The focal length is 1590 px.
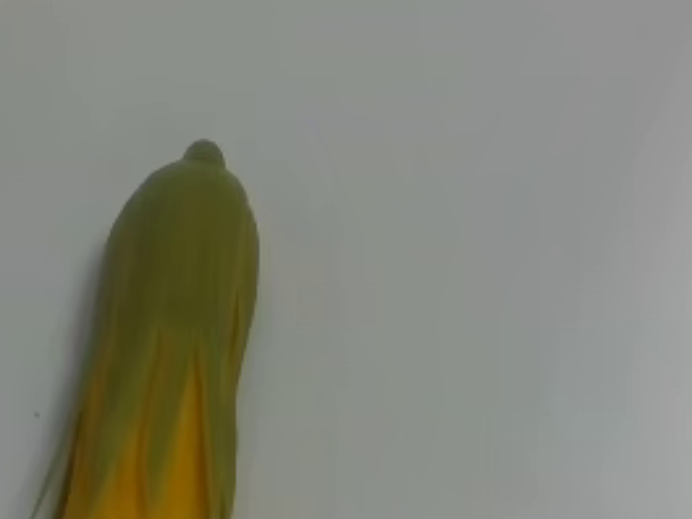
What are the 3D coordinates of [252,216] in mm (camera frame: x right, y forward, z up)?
(-31, 524, 14)

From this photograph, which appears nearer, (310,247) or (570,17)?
(310,247)

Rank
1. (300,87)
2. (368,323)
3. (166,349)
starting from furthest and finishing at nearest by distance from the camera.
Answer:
(300,87), (368,323), (166,349)

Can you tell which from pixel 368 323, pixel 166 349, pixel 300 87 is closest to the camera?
pixel 166 349

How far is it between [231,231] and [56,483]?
0.311 ft

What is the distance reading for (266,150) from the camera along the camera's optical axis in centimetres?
58.1

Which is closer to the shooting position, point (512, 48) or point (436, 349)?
point (436, 349)

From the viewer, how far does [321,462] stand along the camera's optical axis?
1.586 ft

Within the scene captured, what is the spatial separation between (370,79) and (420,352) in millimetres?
136

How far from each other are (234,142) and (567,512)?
0.637 ft

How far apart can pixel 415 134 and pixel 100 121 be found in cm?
11.6

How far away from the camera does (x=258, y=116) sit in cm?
59.4

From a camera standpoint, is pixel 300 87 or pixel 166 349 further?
pixel 300 87

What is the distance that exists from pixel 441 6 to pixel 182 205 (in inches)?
7.27

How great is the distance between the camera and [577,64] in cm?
61.4

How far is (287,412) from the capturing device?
497 millimetres

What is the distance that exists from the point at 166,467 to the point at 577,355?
15.0cm

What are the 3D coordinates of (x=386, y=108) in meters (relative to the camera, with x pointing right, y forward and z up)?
(0.015, 0.597, 0.056)

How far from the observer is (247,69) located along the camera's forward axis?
613 mm

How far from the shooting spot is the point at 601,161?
0.577 meters

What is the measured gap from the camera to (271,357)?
512mm

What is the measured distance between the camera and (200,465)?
44.5cm

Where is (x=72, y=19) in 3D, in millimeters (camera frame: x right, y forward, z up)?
(-107, 633, 94)
